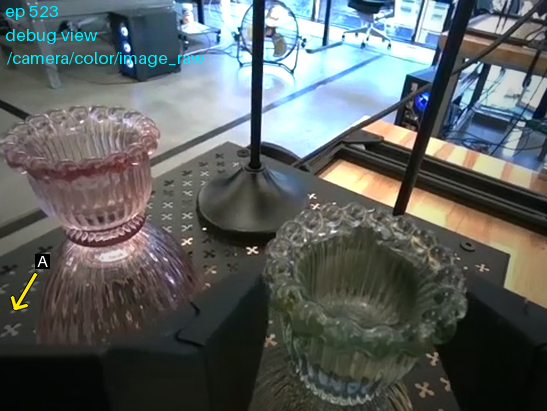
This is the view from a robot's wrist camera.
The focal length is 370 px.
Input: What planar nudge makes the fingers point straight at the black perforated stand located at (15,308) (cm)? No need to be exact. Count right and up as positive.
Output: [-14, -4]
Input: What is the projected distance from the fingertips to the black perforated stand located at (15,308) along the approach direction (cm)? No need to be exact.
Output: 4
